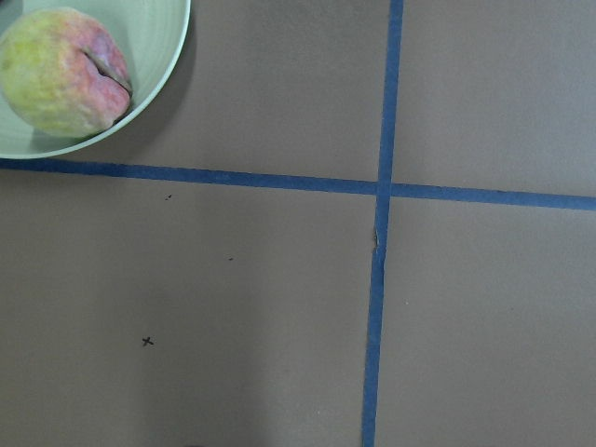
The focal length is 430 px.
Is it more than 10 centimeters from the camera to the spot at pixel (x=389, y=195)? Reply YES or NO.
YES
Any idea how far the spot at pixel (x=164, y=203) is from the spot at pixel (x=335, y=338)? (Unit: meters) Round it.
The distance is about 0.16 meters.
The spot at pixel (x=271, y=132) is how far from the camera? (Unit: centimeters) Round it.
32 centimeters.
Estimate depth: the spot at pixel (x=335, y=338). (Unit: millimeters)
318 millimeters, roughly.
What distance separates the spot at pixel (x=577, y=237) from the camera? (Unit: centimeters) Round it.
About 32 centimeters.
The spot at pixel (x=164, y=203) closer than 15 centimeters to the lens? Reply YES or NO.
NO
